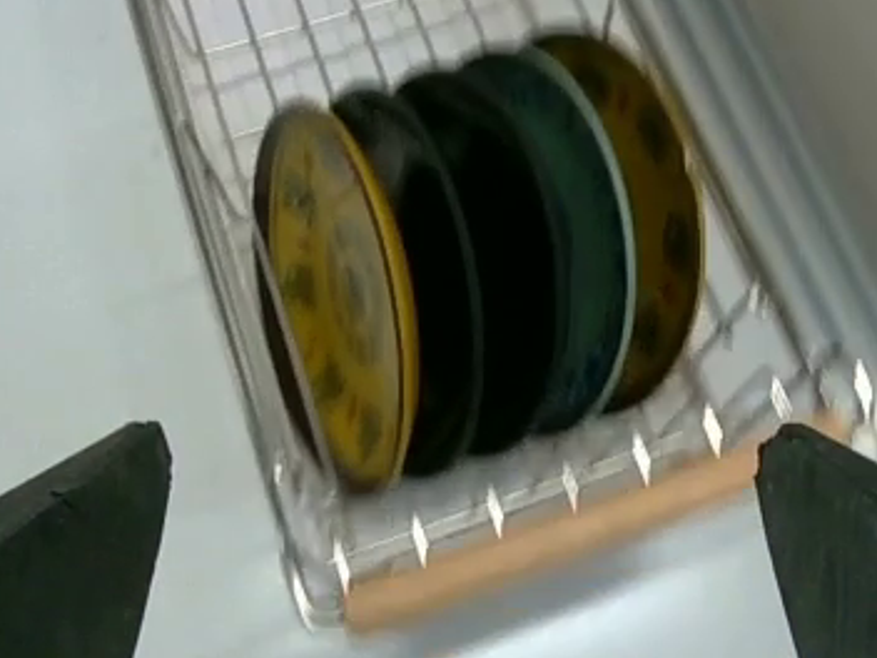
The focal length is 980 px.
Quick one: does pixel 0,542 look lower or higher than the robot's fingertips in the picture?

Lower

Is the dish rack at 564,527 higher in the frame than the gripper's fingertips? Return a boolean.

False

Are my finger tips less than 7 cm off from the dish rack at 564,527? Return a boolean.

False

